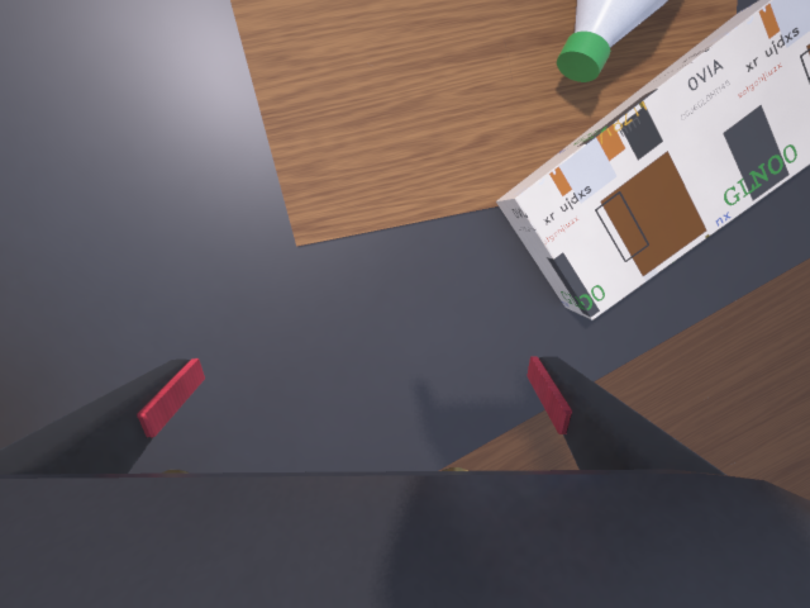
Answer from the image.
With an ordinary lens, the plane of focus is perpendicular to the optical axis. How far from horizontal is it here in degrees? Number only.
15
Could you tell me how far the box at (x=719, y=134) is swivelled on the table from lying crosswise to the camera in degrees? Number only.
38
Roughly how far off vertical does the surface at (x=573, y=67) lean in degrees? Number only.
0
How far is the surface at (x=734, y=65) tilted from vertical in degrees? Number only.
90
